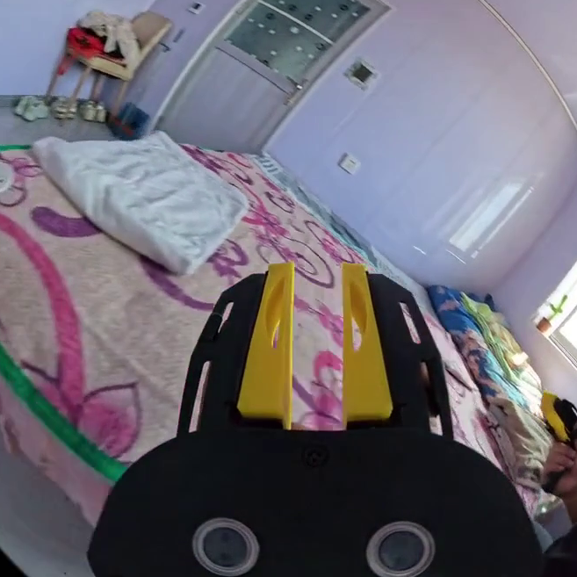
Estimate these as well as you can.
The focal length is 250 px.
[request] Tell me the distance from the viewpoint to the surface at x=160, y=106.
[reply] 136.7 cm
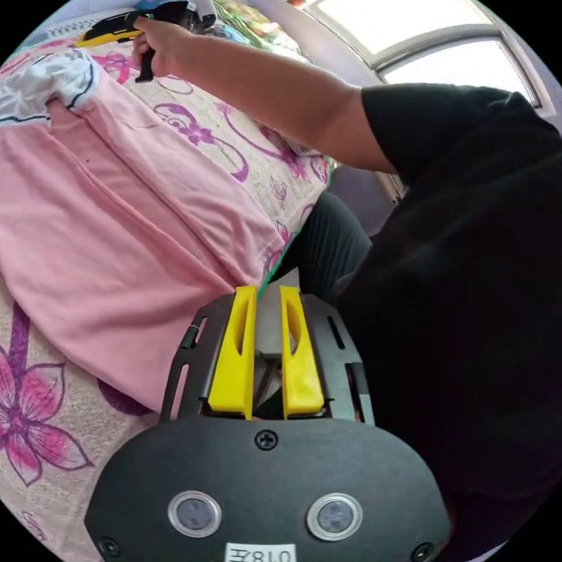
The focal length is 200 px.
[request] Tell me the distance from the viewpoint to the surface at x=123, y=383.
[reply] 12.4 cm
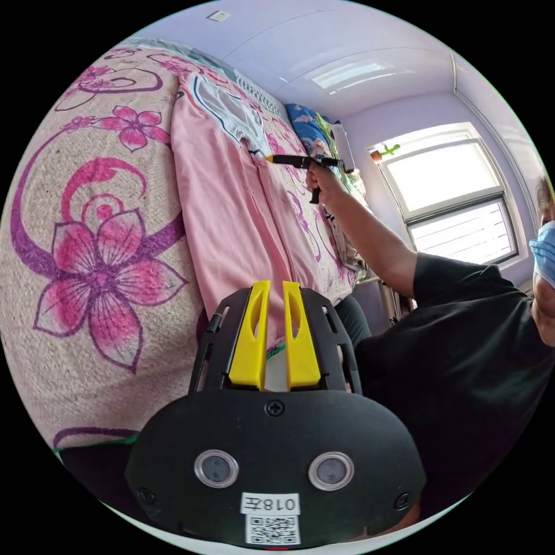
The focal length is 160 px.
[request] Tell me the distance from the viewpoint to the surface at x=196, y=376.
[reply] 6.1 cm
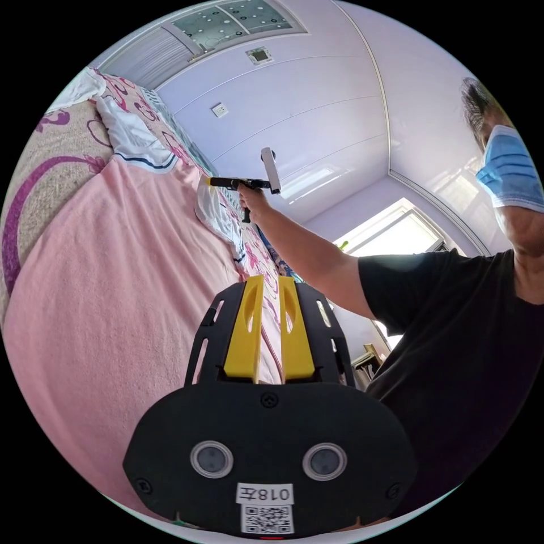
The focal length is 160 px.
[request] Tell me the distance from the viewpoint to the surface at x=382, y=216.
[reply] 180.1 cm
